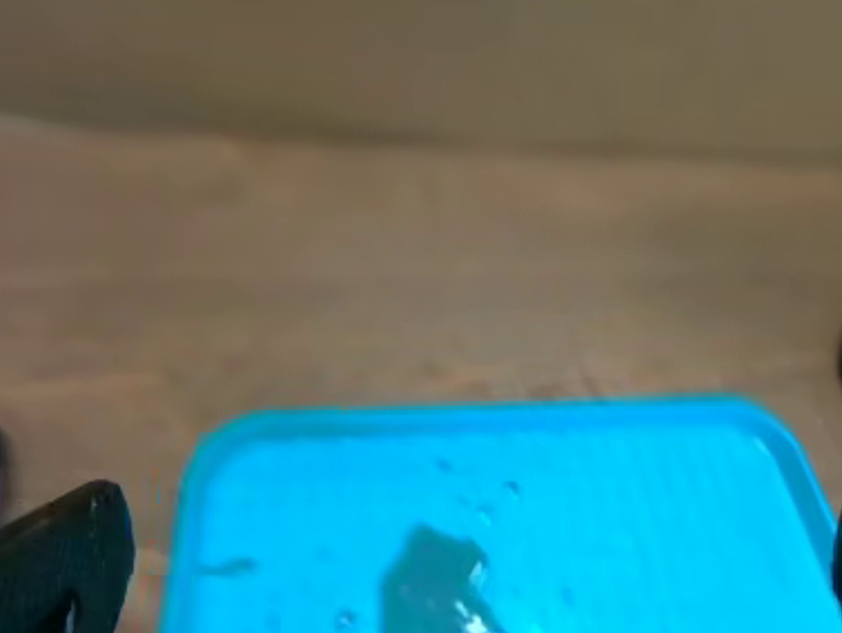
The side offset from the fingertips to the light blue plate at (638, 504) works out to 102 millimeters right.
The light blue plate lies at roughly 473 millimeters from the camera.
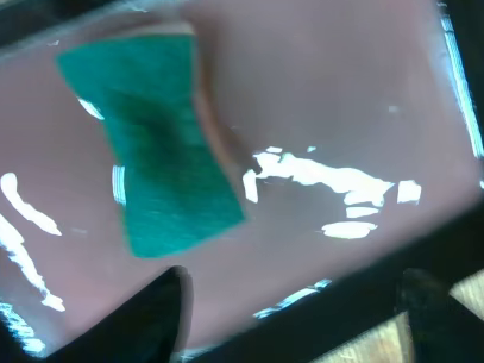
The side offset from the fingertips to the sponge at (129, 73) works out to 60 millimeters left.
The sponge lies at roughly 142 millimeters from the camera.
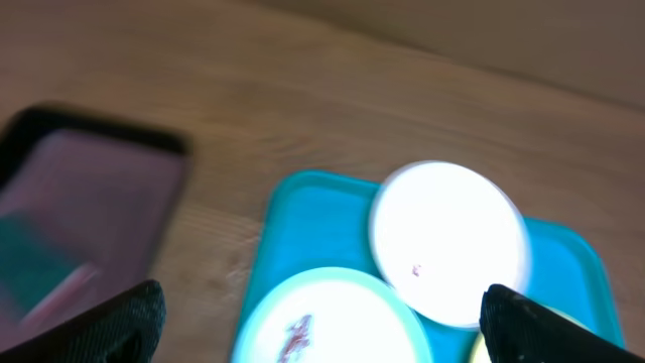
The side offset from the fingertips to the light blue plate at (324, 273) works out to 1 millimeter right.
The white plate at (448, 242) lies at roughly 390 millimeters from the camera.
